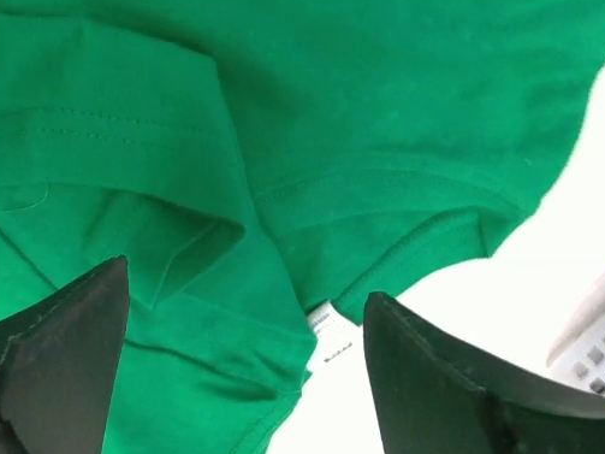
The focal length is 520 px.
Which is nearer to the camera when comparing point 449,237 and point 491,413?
point 491,413

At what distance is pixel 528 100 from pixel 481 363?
144mm

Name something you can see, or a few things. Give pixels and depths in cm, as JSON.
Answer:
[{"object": "small white tag", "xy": [328, 336], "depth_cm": 22.5}, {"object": "folded sleeve", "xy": [135, 176], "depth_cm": 16.3}]

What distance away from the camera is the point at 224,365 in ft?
0.70

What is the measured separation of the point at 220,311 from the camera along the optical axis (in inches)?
7.60

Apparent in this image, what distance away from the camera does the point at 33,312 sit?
0.359ft

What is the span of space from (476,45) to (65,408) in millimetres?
173

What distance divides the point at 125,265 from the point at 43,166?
0.04 metres

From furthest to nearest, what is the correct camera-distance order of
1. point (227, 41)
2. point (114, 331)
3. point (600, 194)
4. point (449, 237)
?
point (600, 194), point (449, 237), point (227, 41), point (114, 331)

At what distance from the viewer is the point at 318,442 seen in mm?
270

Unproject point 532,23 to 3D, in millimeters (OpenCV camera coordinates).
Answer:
(80, -72, 192)

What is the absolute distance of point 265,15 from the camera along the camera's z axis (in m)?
0.16

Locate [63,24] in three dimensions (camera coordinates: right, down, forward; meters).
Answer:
(-0.067, -0.057, 0.140)

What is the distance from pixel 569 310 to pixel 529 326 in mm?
23

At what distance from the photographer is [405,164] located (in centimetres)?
20.1

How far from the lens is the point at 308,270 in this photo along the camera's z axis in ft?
0.70

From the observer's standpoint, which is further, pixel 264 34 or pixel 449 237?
pixel 449 237

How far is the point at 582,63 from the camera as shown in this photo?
205 millimetres
